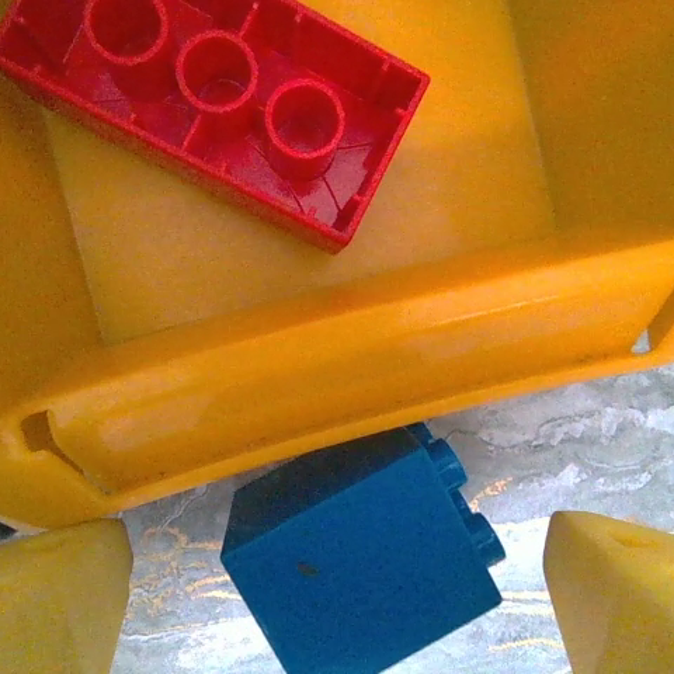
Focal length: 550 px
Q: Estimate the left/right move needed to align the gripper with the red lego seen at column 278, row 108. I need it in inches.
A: 0.4 inches left
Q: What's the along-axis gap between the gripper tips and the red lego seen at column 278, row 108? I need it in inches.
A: 1.2 inches
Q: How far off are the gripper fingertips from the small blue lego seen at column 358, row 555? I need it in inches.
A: 0.2 inches
